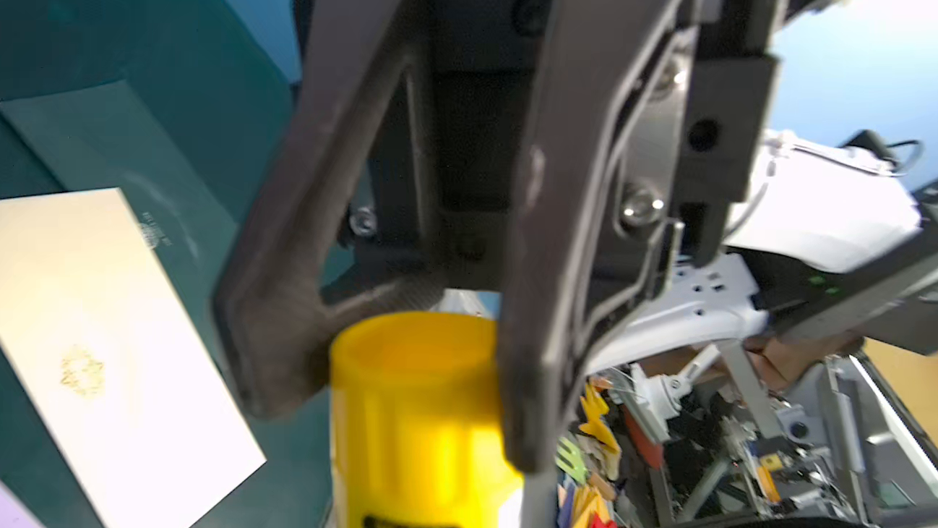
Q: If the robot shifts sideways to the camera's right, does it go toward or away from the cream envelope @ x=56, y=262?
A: away from
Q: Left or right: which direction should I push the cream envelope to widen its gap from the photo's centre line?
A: left
